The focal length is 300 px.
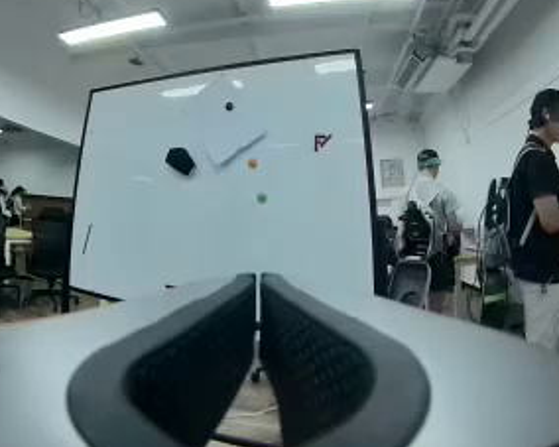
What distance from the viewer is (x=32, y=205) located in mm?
3510

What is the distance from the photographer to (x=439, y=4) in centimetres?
262.1

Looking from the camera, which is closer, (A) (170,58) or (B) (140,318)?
(B) (140,318)

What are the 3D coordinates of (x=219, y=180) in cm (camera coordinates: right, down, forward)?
(-20.6, -14.3, 100.7)

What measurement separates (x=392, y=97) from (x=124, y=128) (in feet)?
15.05

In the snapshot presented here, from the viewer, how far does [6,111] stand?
270.5 centimetres

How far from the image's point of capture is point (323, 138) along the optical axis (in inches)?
36.57

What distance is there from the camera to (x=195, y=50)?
3.78 m

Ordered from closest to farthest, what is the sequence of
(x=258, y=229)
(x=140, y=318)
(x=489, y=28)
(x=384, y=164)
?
(x=140, y=318)
(x=258, y=229)
(x=489, y=28)
(x=384, y=164)

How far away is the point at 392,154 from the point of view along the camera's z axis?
465.0 centimetres

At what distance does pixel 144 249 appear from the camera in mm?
1074

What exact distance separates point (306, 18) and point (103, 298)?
3619 millimetres

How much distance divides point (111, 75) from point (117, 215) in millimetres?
4490

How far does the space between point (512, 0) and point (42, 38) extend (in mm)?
5656

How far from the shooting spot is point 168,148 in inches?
41.53

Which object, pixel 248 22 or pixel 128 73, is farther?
pixel 128 73

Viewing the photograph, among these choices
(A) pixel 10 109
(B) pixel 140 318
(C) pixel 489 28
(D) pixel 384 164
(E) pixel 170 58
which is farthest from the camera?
(D) pixel 384 164

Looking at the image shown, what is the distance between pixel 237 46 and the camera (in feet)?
12.19

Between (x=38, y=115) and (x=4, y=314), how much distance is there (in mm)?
2600

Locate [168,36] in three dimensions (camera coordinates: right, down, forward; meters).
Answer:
(-1.568, -2.531, 3.395)

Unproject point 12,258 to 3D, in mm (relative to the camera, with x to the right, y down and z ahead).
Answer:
(-3253, 672, 3041)

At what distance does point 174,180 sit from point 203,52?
3714mm

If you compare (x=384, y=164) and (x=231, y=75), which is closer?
(x=231, y=75)
